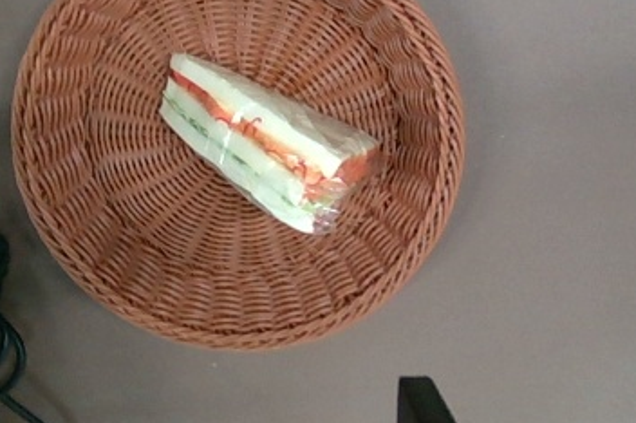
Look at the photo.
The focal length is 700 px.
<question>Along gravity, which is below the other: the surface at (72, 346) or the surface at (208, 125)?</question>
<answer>The surface at (72, 346) is lower.</answer>
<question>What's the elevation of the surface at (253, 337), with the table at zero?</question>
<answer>It's 6.1 centimetres up.</answer>
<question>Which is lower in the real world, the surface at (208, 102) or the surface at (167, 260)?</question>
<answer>It's the surface at (167, 260).</answer>
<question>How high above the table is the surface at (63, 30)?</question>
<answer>Its height is 4.9 centimetres.</answer>
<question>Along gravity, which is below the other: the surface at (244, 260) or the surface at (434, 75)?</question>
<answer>It's the surface at (244, 260).</answer>
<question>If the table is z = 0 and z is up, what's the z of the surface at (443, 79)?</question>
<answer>It's 5.3 centimetres up.</answer>
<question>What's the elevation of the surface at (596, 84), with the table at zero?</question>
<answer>Its height is 0.0 centimetres.</answer>
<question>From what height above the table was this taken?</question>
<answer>The camera is at 49.4 centimetres.</answer>
